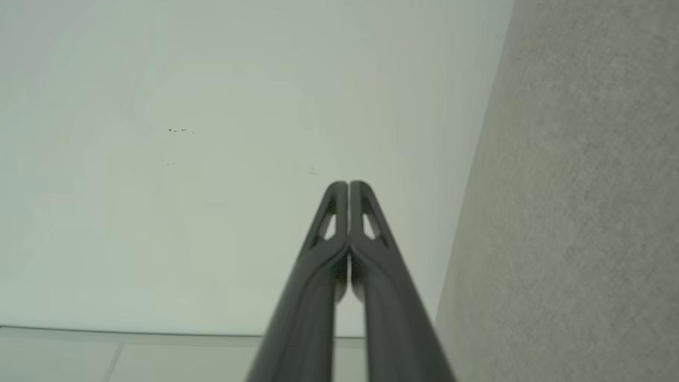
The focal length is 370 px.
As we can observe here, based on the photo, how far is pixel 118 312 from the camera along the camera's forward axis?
94.5 centimetres

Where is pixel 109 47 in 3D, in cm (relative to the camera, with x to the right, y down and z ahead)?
(-37.9, -23.7, 58.4)

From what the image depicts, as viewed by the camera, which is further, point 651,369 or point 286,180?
point 286,180

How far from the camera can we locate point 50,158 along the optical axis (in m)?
0.71

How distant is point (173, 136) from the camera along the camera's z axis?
67.8 centimetres

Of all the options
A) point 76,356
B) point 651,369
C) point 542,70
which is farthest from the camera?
point 76,356

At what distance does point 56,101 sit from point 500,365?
2.605ft

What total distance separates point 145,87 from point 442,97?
1.686 feet

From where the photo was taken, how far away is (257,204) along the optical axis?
765 mm

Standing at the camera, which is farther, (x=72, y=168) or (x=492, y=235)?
(x=72, y=168)

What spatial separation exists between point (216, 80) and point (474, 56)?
42.8 centimetres

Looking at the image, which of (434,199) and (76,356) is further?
(76,356)

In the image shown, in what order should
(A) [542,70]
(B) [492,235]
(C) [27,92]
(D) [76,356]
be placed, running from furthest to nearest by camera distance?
(D) [76,356] > (C) [27,92] > (B) [492,235] > (A) [542,70]

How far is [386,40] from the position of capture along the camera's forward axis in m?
0.56

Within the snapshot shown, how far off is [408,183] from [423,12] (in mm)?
322

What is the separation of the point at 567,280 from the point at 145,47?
0.65 meters

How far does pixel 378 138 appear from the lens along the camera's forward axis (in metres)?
0.67

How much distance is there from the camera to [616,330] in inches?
7.44

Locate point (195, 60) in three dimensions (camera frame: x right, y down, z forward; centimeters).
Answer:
(-23.9, -21.7, 59.4)

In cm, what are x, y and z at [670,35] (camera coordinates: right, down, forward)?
(14.6, -6.8, 14.9)

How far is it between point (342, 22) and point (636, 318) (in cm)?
50.9

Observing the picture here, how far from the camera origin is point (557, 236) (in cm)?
23.9

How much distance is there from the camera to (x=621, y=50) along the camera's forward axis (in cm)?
17.8
